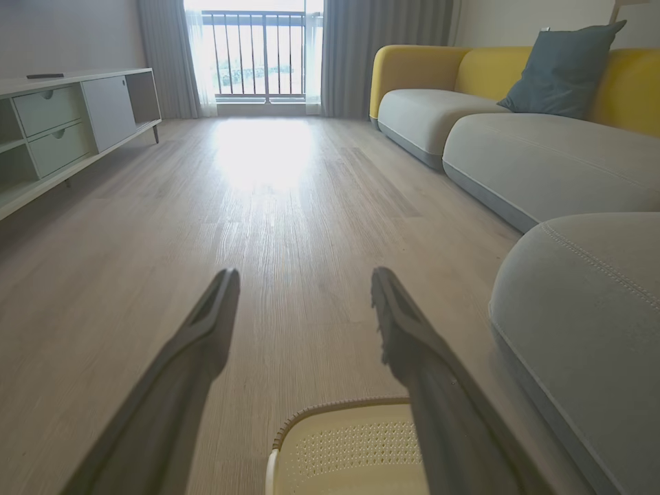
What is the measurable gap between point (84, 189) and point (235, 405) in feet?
4.756

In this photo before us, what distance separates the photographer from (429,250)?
114.1 centimetres

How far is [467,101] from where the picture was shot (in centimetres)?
181.9

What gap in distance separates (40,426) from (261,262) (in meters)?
0.631

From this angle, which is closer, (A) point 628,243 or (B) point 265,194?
(A) point 628,243

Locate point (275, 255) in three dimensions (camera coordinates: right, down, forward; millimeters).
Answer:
(-179, 25, 1085)

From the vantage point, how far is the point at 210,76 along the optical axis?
9.820ft

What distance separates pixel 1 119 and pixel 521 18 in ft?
9.394

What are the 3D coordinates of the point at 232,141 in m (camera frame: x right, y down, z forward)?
(-0.706, -0.770, 2.375)

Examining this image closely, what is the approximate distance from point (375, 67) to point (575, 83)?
159.2cm

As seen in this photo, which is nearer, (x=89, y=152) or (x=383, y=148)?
(x=89, y=152)

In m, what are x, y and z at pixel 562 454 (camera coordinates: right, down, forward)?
(0.391, 0.350, 0.574)

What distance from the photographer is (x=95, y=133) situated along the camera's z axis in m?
1.398

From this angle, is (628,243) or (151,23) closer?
(628,243)

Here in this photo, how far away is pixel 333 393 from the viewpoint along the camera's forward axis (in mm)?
658

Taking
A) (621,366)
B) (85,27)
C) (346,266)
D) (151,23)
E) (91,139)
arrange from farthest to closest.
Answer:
(151,23) → (85,27) → (91,139) → (346,266) → (621,366)

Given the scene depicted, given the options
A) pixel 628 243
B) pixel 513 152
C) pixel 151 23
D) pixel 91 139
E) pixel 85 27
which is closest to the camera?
pixel 628 243

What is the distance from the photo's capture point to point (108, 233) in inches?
46.11

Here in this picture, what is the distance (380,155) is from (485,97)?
76.8cm

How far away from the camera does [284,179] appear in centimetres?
170.6

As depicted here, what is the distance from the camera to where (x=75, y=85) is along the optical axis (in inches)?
50.54

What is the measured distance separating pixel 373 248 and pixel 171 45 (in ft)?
9.188

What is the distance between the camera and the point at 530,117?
1.406 meters
